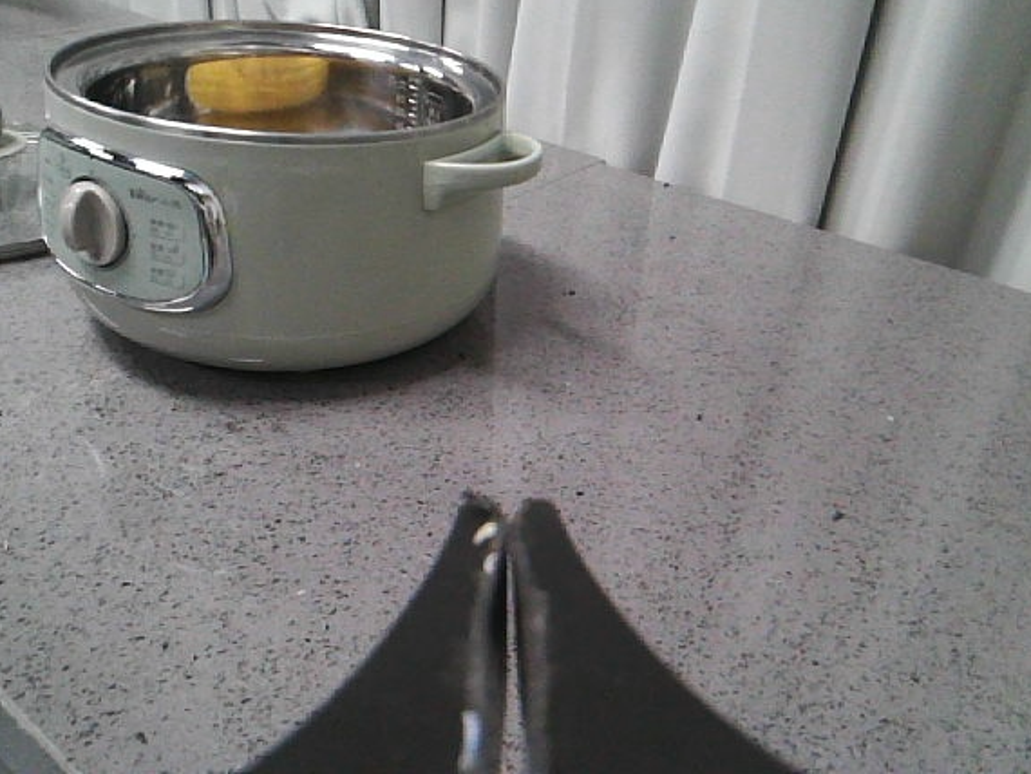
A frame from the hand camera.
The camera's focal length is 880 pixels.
the pot z-depth - 38.7 centimeters
the pot width (real) - 22.3 centimeters
